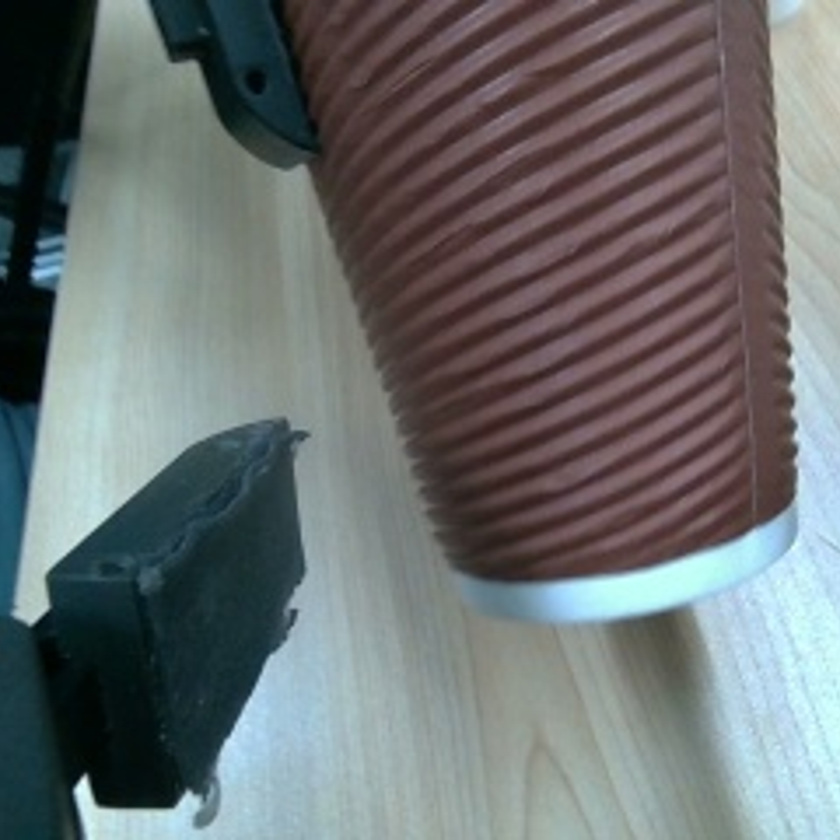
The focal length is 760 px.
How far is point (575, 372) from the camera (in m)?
0.096
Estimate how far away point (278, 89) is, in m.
0.105
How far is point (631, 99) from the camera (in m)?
0.087
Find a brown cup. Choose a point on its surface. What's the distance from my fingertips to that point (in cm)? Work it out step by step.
Where the fingertips would meet: at (590, 463), depth ≈ 11.2 cm
Brown cup: at (551, 162), depth ≈ 8.9 cm
Forward = object depth - fingertip depth = 8.9 - 11.2 = -2.3 cm
Right of the fingertips ≈ -0.6 cm
Down from the fingertips ≈ -3.7 cm
Distance = √(forward² + right² + down²) = √((-2.3)² + (-0.6)² + (-3.7)²) = 4.4 cm
